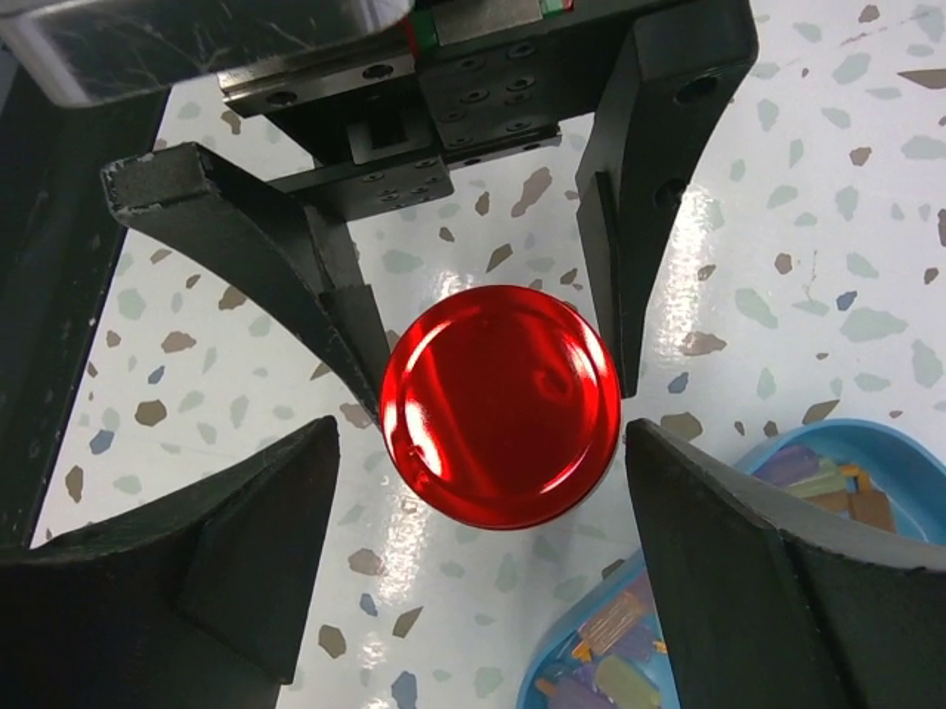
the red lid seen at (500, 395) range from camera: 5.8 inches
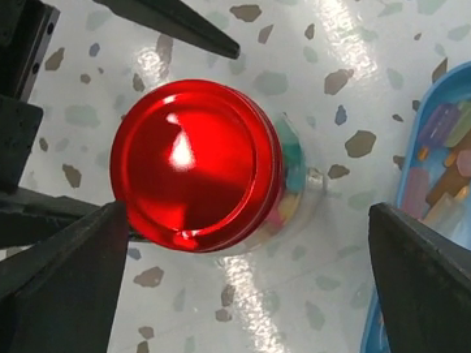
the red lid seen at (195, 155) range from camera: 7.2 inches
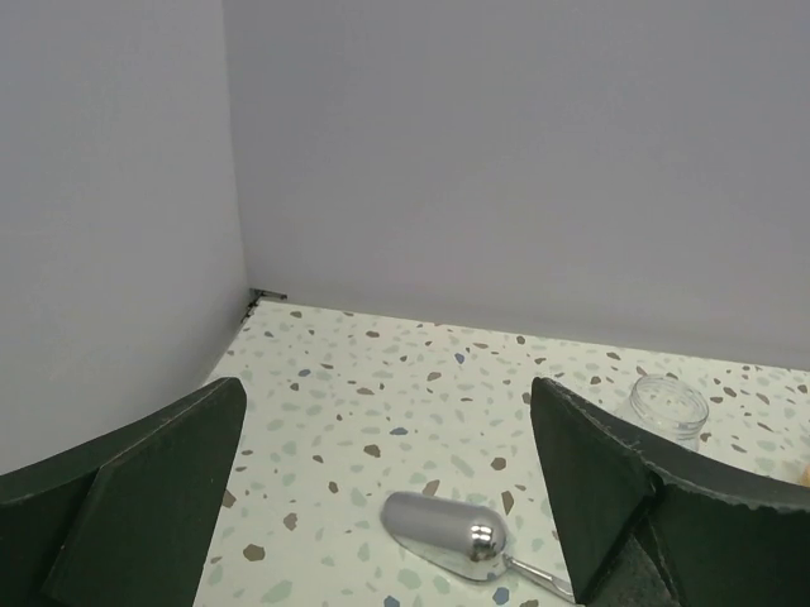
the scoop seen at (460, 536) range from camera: 15.9 inches
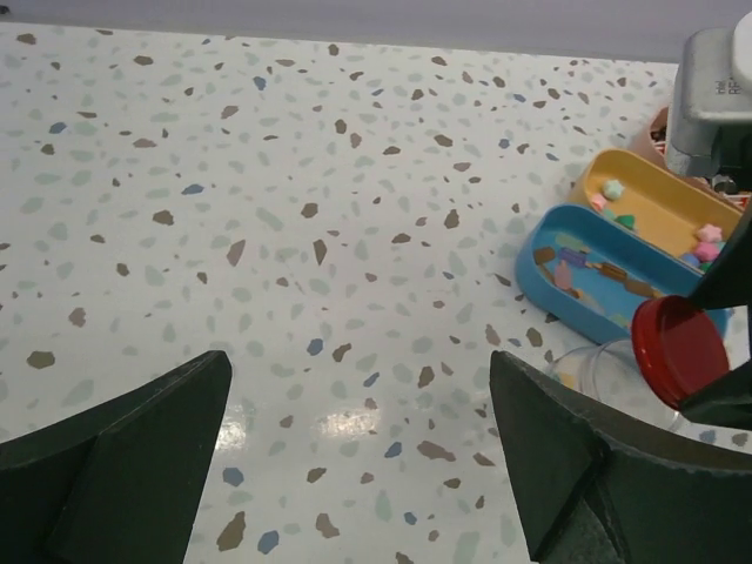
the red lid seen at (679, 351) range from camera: 9.4 inches
